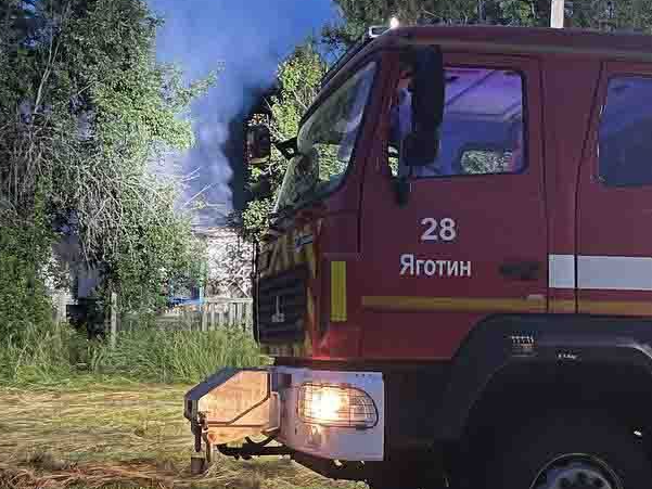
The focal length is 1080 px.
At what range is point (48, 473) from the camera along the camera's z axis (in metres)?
8.52

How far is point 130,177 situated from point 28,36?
3121 mm

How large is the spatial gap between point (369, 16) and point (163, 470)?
20.7m

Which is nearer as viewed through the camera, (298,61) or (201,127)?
(201,127)

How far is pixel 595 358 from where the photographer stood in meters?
5.35

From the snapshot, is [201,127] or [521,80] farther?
[201,127]

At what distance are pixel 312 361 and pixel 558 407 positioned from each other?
1.25 m

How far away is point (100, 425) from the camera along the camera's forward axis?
38.2 feet

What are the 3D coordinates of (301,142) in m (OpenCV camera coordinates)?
(-0.16, -0.63, 6.71)

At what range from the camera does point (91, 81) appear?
19.0 metres

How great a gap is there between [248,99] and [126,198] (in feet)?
47.5

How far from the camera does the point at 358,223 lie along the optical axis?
5.29 meters

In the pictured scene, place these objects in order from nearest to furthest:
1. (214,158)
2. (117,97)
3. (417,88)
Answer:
(417,88) → (117,97) → (214,158)

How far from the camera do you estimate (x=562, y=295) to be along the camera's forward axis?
17.9 feet

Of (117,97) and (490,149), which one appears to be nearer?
(490,149)

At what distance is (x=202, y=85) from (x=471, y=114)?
48.6 ft

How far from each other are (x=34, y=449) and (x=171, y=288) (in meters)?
9.96

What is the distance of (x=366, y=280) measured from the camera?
5.25m

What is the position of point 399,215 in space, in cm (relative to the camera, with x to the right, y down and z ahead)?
(35, -14, 533)

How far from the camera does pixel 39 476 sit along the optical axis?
27.0 feet

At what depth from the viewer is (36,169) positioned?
1833 centimetres

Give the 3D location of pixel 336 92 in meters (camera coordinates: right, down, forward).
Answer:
(0.06, -0.86, 6.19)

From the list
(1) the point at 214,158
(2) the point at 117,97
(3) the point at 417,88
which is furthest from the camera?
(1) the point at 214,158
